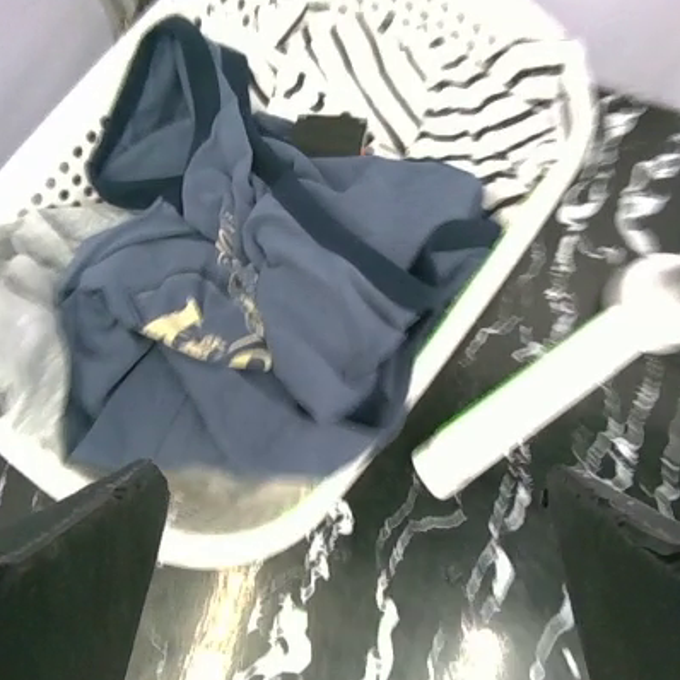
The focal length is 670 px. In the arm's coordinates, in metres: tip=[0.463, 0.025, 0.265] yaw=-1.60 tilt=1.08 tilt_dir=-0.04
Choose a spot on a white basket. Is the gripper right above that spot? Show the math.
White basket: at (477, 12)
Where the gripper would land: (355, 518)
Error right in the picture: about 0.067 m
Error up in the picture: about 0.285 m
Picture right, in the arm's axes = (cos(yaw), sin(yaw)) = (cos(-1.60), sin(-1.60)) = (-0.029, -1.000)
Picture up, in the arm's axes = (-sin(yaw), cos(yaw)) = (1.000, -0.029)
Move = error right * picture right + error up * picture up = 0.067 * (-0.029, -1.000) + 0.285 * (1.000, -0.029) = (0.283, -0.075) m
New position = tip + move = (0.463, 0.025) + (0.283, -0.075) = (0.746, -0.050) m
Distance to move = sqrt(0.283^2 + (-0.075)^2) = 0.293 m
Lined up (within 0.02 m)? 0.293 >= 0.02, so no
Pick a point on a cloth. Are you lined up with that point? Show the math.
Cloth: at (246, 323)
Where the gripper would land: (355, 518)
Error right in the picture: about -0.055 m
Error up in the picture: about 0.090 m
Picture right, in the arm's axes = (cos(yaw), sin(yaw)) = (cos(-1.60), sin(-1.60)) = (-0.029, -1.000)
Picture up, in the arm's axes = (-sin(yaw), cos(yaw)) = (1.000, -0.029)
Move = error right * picture right + error up * picture up = -0.055 * (-0.029, -1.000) + 0.090 * (1.000, -0.029) = (0.092, 0.052) m
New position = tip + move = (0.463, 0.025) + (0.092, 0.052) = (0.555, 0.077) m
Distance to move = sqrt(0.092^2 + 0.052^2) = 0.106 m
Lined up (within 0.02 m)? 0.106 >= 0.02, so no
